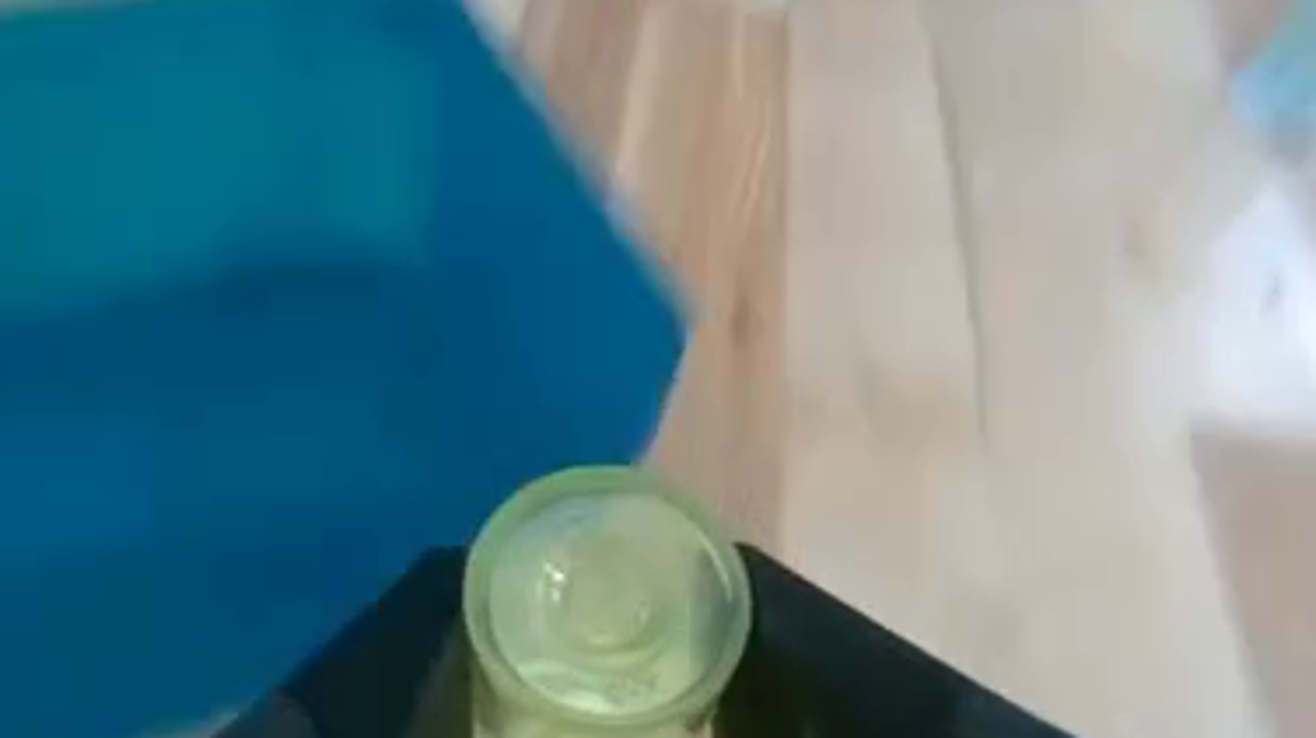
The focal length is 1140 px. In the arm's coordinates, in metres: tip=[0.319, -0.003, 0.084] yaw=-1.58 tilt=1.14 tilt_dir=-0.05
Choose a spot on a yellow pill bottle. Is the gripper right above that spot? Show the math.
Yellow pill bottle: pixel (596, 652)
Going straight down, the gripper lands at: (604, 603)
Gap right in the image ≈ -0.004 m
Gap up in the image ≈ -0.015 m
Image right, in the arm's axes = (cos(yaw), sin(yaw)) = (cos(-1.58), sin(-1.58)) = (-0.009, -1.000)
Image up, in the arm's axes = (-sin(yaw), cos(yaw)) = (1.000, -0.009)
Move = gap right · image right + gap up · image up = -0.004 · (-0.009, -1.000) + (-0.015) · (1.000, -0.009) = (-0.015, 0.004) m
Target = tip + move = (0.319, -0.003) + (-0.015, 0.004) = (0.304, 0.001) m
Distance to move = √((-0.015)² + 0.004²) = 0.016 m
Lined up (within 0.02 m)? 0.016 < 0.02, so yes
